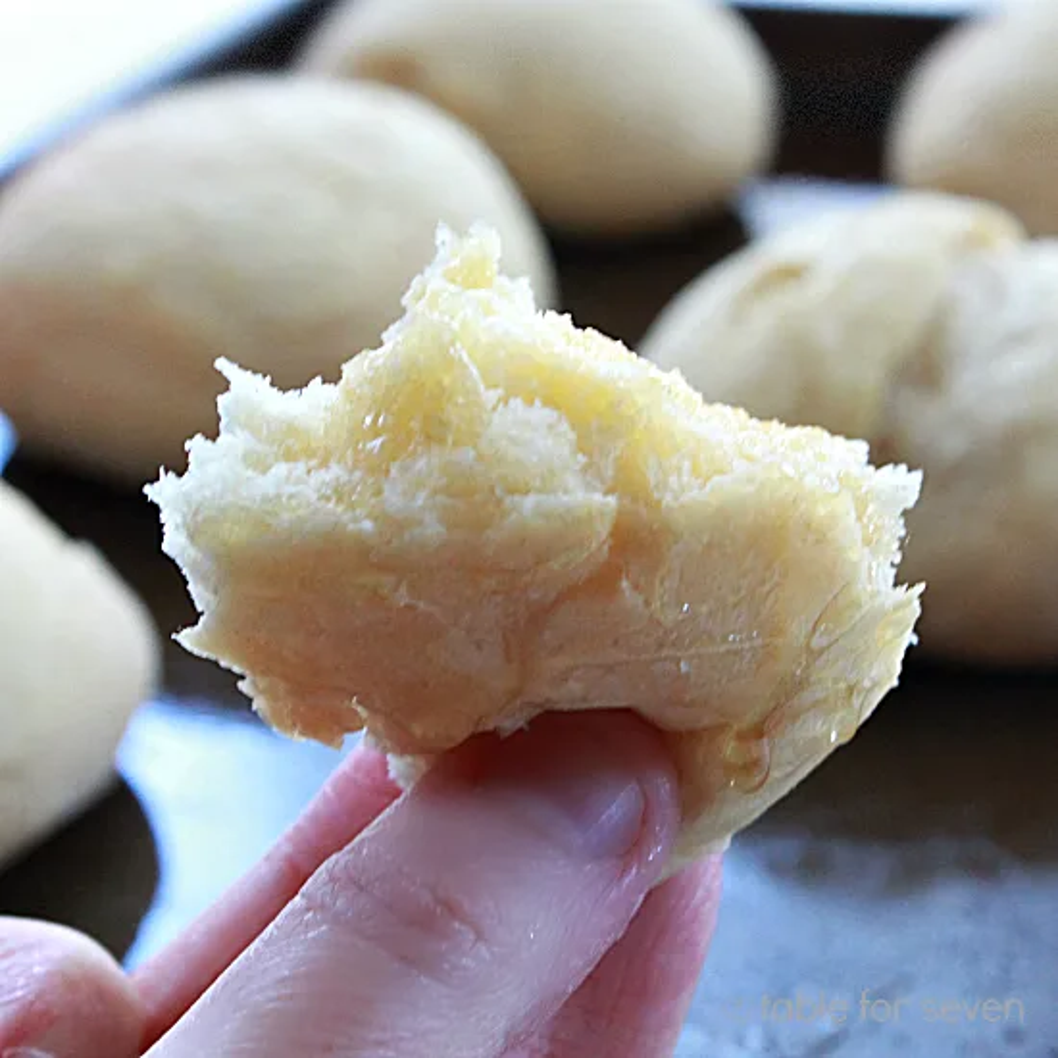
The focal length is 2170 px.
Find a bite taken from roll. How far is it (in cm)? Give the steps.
Pixel: (541, 551)
Opposite edges: (166, 476), (910, 626)
Apparent size = sqrt((910 - 166)^2 + (626 - 476)^2) = 759 px
Actual size: about 6.3 cm
Distance from the camera = focal length * actual size / apparent size = 2170 * 6.3 / 759 = 18.0 cm
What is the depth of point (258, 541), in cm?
17.4
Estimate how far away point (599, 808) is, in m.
0.183
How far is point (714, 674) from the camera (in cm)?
18.3
